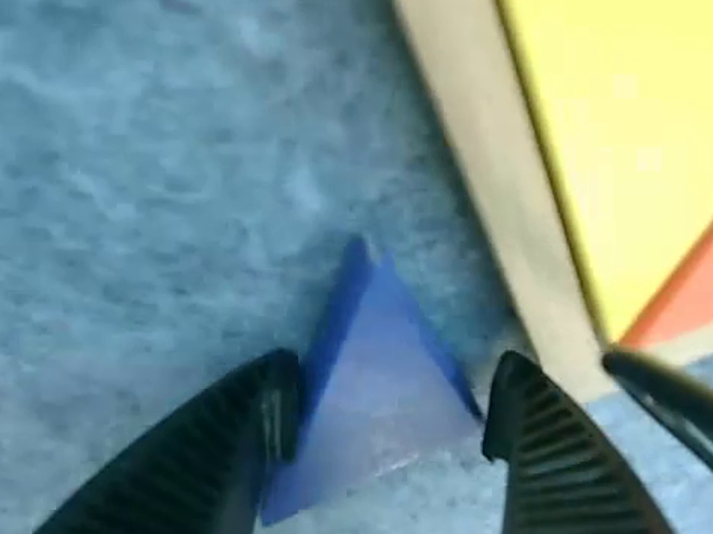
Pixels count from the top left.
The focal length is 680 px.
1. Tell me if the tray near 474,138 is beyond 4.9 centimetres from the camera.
Yep
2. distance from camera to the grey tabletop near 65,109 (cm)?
8.4 centimetres
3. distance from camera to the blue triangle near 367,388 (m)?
0.110 metres
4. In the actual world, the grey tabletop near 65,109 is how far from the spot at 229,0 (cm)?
2.5 centimetres
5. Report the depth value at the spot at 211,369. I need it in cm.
11.6 centimetres
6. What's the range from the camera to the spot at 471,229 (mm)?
106 millimetres
